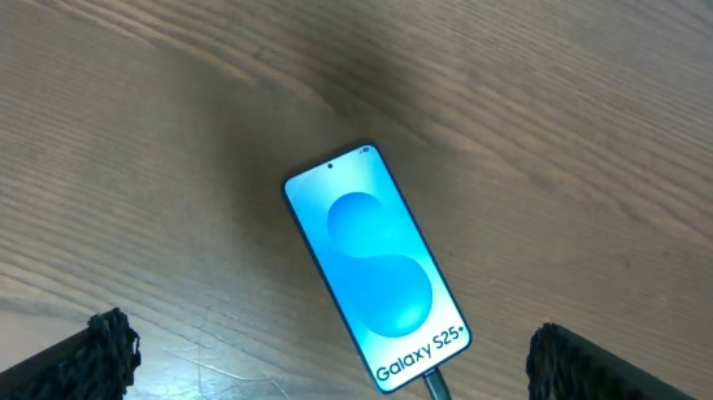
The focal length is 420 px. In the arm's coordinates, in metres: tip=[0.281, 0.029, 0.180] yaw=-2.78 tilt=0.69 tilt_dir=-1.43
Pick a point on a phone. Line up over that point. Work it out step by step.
Phone: pixel (390, 291)
Going straight down, the gripper lands at: (278, 311)
Offset right in the image ≈ 0.074 m
Offset up in the image ≈ 0.014 m
Image right, in the arm's axes = (cos(yaw), sin(yaw)) = (cos(-2.78), sin(-2.78)) = (-0.935, -0.354)
Image up, in the arm's axes = (-sin(yaw), cos(yaw)) = (0.354, -0.935)
Move = offset right * image right + offset up * image up = 0.074 * (-0.935, -0.354) + 0.014 * (0.354, -0.935) = (-0.064, -0.039) m
Goal = tip + move = (0.281, 0.029) + (-0.064, -0.039) = (0.217, -0.010) m
Distance to move = sqrt((-0.064)^2 + (-0.039)^2) = 0.075 m
Already lined up (within 0.02 m)? 0.075 >= 0.02, so no
